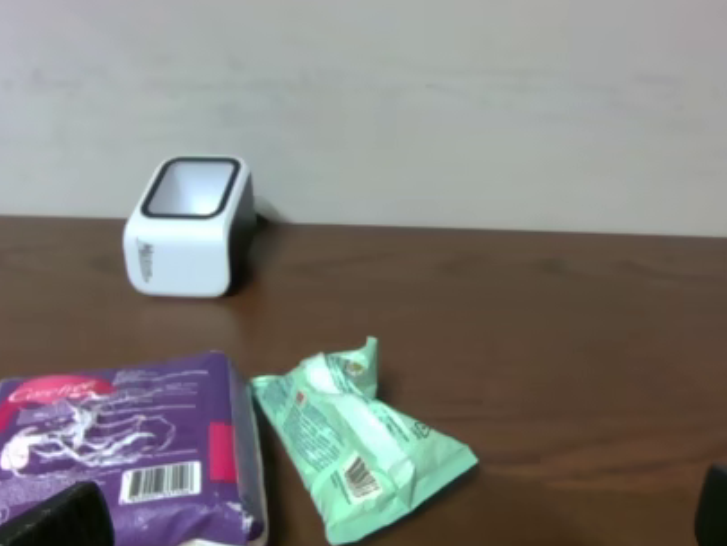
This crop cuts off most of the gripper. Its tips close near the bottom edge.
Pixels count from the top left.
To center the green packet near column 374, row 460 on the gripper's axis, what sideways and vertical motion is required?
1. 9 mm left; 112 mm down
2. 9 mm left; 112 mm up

1

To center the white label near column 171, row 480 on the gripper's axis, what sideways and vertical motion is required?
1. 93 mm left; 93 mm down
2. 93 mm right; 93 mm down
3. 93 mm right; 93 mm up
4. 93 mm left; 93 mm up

1

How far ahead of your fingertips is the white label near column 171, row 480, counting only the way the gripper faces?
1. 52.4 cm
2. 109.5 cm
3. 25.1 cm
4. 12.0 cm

4

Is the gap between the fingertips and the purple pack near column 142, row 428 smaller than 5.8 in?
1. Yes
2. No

2

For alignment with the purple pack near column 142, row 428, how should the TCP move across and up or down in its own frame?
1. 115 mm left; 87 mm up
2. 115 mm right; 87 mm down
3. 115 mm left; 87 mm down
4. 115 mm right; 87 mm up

3

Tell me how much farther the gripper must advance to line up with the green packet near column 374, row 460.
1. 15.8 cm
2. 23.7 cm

1

